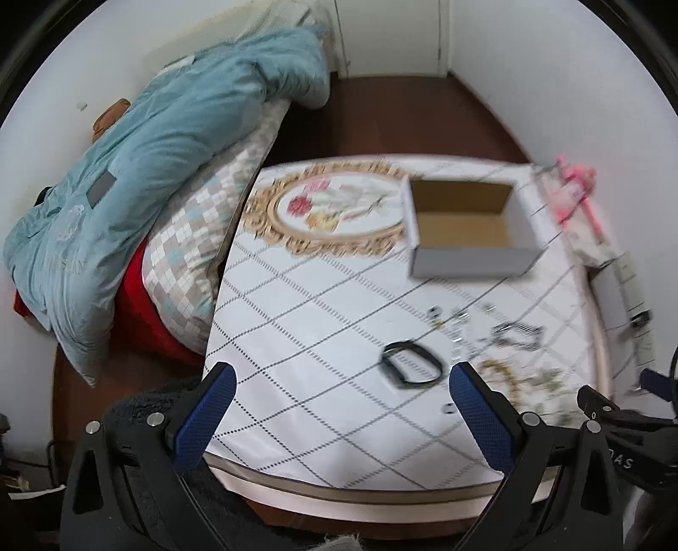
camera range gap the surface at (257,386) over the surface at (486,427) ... 0.221 metres
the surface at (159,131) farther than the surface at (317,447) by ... 0.085 metres
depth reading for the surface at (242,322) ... 0.336 metres
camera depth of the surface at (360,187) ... 0.415 metres
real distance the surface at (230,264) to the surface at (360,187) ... 0.247 metres
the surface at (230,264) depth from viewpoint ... 0.382 metres
